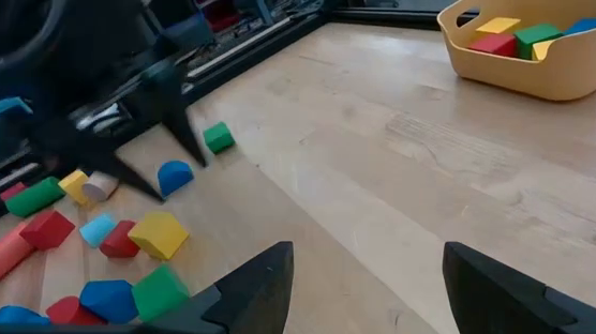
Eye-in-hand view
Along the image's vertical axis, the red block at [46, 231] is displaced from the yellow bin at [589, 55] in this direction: down.
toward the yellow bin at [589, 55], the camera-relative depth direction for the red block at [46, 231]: closer
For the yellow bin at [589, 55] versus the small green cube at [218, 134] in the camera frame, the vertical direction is up.
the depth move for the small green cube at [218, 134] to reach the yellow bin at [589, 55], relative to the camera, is closer
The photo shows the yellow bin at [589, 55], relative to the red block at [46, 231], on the right.
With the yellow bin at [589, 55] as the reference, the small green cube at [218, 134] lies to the left in the picture.
